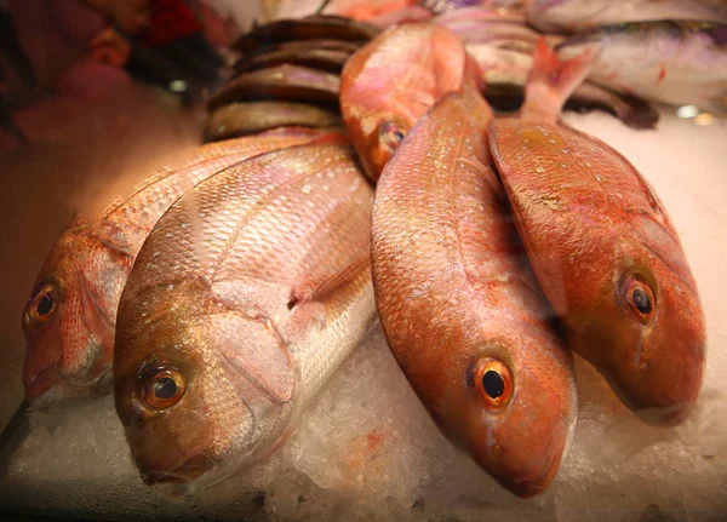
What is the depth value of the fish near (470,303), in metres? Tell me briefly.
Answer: Roughly 0.337 meters.
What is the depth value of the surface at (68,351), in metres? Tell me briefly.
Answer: Roughly 0.421 meters.
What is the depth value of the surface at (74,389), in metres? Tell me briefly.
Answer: Roughly 0.429 meters.
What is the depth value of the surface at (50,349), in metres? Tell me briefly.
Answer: Roughly 0.425 meters.
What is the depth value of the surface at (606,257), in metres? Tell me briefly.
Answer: Roughly 0.327 meters.
